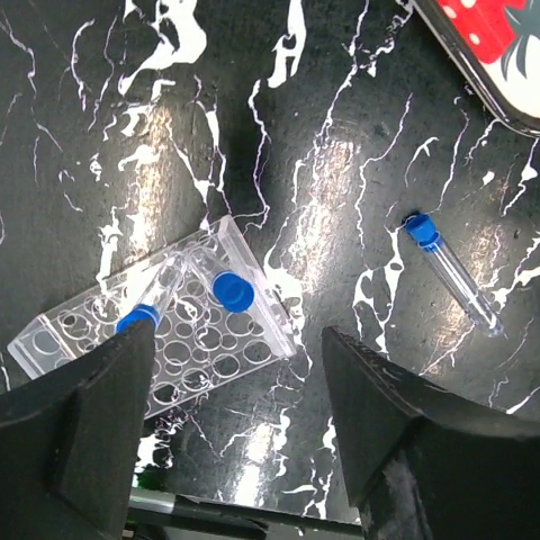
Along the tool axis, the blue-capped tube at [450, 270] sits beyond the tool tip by three inches.
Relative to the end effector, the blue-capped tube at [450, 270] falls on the right.
